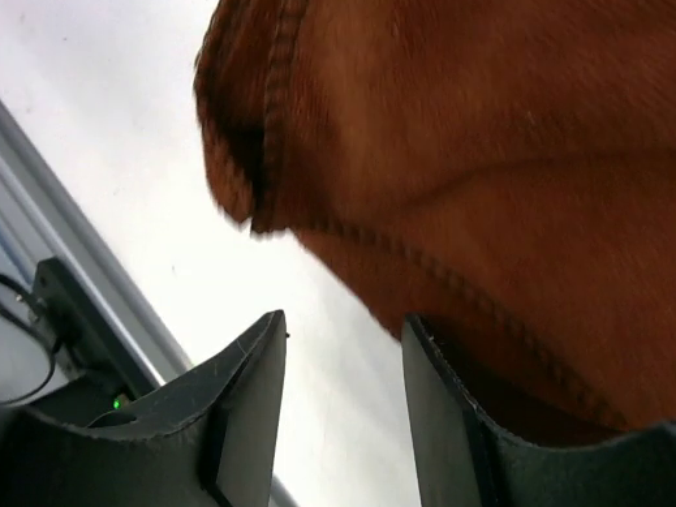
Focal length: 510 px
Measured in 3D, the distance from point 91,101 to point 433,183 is nineteen centimetres.
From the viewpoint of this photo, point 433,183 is twelve centimetres away.
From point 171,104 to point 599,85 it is sixteen centimetres.
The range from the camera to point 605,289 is twelve centimetres.
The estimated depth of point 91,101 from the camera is twenty-four centimetres.
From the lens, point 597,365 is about twelve centimetres away.
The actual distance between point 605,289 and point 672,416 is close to three centimetres.
